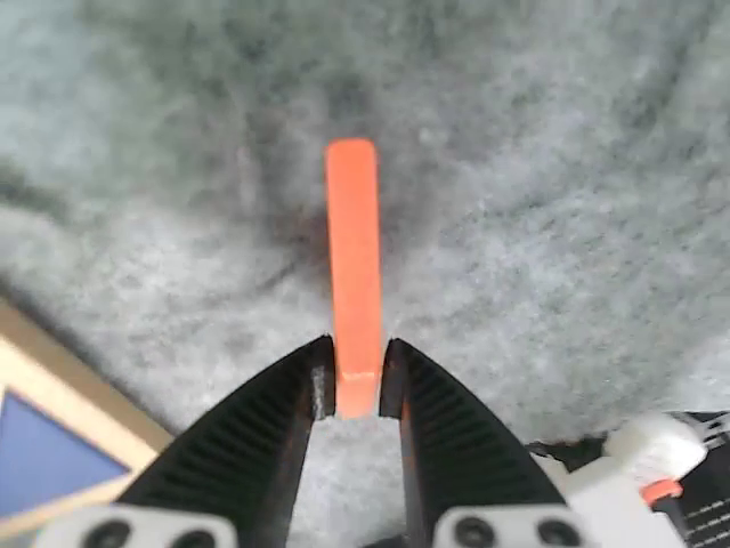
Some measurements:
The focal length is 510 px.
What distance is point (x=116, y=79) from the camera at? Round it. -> 9 centimetres from the camera.
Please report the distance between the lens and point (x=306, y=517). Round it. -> Looks like 22 centimetres.
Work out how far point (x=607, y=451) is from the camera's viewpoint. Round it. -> Depth: 24 centimetres.
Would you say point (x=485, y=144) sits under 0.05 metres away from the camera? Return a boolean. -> False
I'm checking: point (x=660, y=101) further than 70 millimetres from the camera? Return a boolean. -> True
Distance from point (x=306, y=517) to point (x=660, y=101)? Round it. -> My estimate is 20 centimetres.
